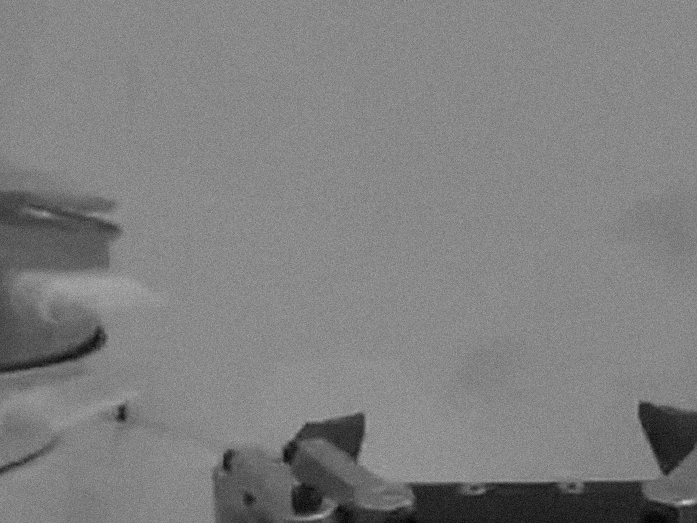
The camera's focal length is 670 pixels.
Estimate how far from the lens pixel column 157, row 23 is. About 74 cm.
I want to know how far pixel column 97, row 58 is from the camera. Approximately 76 cm.
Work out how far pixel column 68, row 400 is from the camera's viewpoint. Maybe 39 cm.
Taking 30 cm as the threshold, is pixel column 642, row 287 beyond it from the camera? Yes
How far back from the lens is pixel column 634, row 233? Depth: 62 cm.
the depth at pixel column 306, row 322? Maybe 71 cm.
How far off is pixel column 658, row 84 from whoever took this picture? It's 60 cm away.
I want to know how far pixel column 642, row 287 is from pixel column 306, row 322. They're about 34 cm apart.
